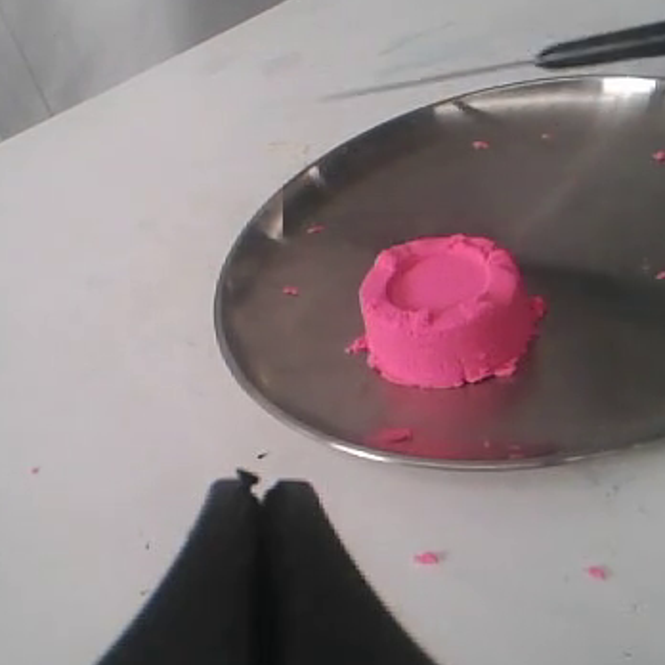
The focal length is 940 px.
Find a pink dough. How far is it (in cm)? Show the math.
Pixel: (450, 306)
Opposite edges: (359, 299), (537, 325)
Span in the image = sqrt((537 - 359)**2 + (325 - 299)**2) = 180 px
Actual span ~ 6.8 cm
Depth = focal length * actual span / span in the image = 940 * 6.8 / 180 = 35.5 cm
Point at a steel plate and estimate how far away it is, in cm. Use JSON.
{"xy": [637, 205], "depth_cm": 40.7}
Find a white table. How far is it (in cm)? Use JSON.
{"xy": [505, 578], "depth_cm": 28.3}
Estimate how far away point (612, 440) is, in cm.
30.5
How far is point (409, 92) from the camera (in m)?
0.573
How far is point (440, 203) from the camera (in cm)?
45.5
